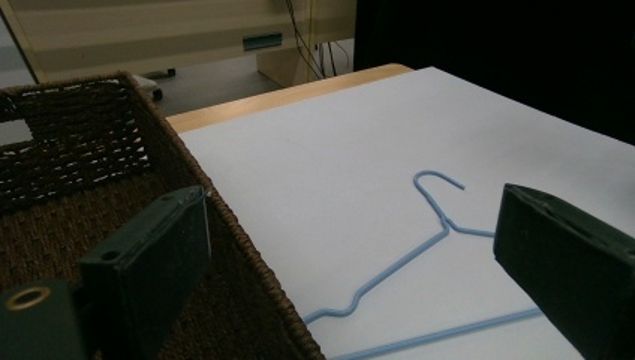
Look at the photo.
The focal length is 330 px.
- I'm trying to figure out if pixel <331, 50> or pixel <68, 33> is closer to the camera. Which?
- Pixel <68, 33>, I think.
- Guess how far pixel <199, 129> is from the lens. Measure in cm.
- Maybe 47.1 centimetres.
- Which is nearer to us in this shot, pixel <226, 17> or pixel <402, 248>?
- Pretty sure it's pixel <402, 248>.
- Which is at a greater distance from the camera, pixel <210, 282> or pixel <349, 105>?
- That would be pixel <349, 105>.
